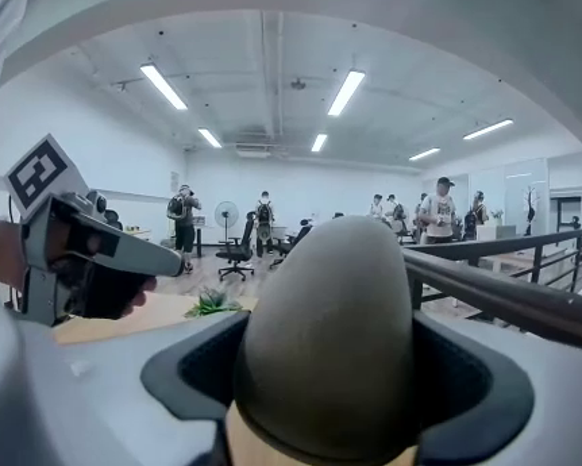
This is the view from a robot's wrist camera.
Camera distance of point (166,153)? Roughly is fine. Answer: 4.7 m
How much distance separates the camera from point (215,124)? Roughly is fine. Answer: 4.4 m
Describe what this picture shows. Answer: A gripper holds a rounded grey-brown object close to the camera in a bright white room, with another gripper at the left and several people, office chairs and a standing fan in the background.
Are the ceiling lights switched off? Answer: No, they are on.
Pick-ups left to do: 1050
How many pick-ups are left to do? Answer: 1050 pick-ups
distance point (381,168) and point (200,347)
Roughly is fine. Answer: 5.9 m
